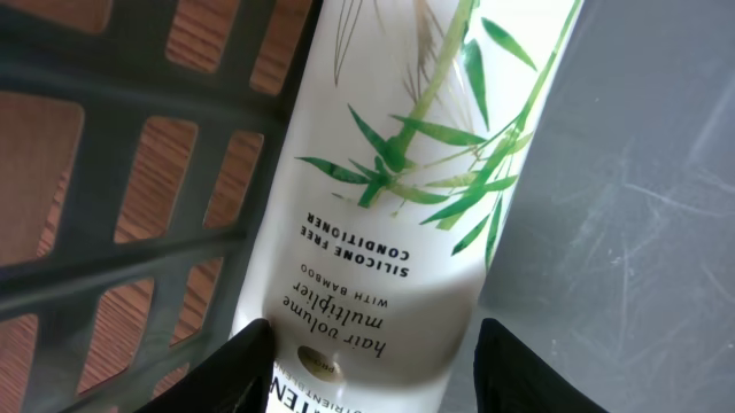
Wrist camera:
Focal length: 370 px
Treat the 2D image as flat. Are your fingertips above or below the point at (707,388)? Above.
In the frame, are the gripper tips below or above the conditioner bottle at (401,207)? Below.
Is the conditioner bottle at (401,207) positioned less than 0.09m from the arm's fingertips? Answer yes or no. Yes.
